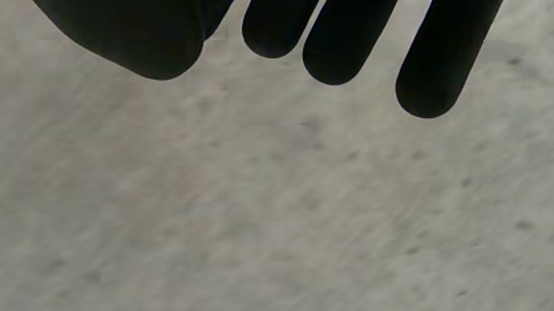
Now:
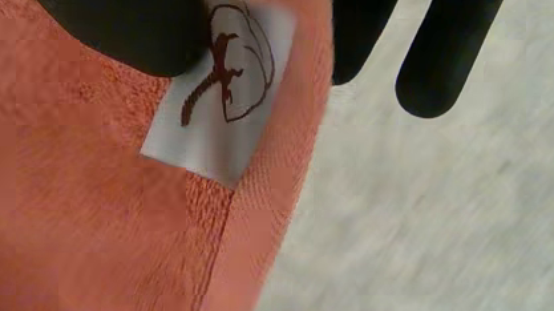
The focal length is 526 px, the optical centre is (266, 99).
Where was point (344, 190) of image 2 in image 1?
out of view
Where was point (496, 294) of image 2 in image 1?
out of view
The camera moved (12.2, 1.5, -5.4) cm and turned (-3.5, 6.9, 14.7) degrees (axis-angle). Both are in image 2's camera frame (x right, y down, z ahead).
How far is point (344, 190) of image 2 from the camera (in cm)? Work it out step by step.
Match in image 1: out of view, so can't triangulate
Estimated depth ~ 50.5 cm
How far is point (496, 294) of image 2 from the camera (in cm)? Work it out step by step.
Match in image 1: out of view, so can't triangulate
Estimated depth ~ 48.0 cm
